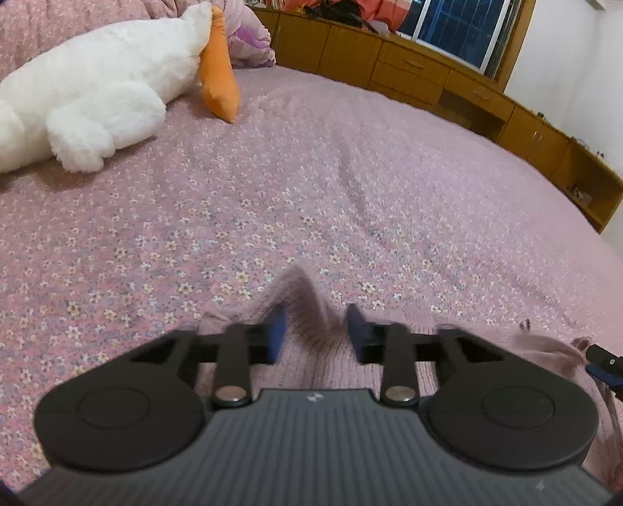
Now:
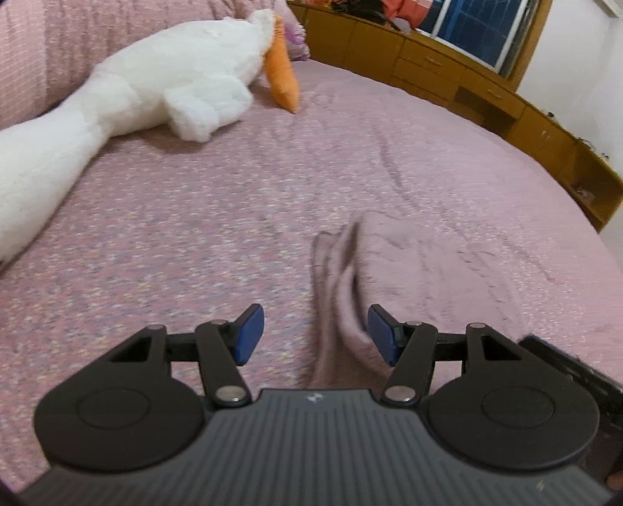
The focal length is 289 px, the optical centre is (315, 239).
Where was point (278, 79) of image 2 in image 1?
[209, 82]
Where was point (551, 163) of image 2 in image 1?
[545, 165]
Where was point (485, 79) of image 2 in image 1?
[471, 80]
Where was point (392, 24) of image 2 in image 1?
[369, 27]
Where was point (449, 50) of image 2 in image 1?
[431, 52]
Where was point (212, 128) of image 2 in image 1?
[101, 152]
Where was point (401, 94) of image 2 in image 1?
[378, 98]
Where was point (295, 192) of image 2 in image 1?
[186, 239]
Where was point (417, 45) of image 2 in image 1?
[396, 48]
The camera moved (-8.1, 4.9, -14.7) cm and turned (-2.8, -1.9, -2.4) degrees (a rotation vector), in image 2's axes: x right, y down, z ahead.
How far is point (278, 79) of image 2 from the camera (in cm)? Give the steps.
In image 1: (209, 82)
Lens distortion: too large to triangulate
Depth ≈ 60.3 cm
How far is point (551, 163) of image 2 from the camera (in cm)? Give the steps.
In image 1: (545, 165)
Lens distortion: too large to triangulate
Depth ≈ 166.3 cm
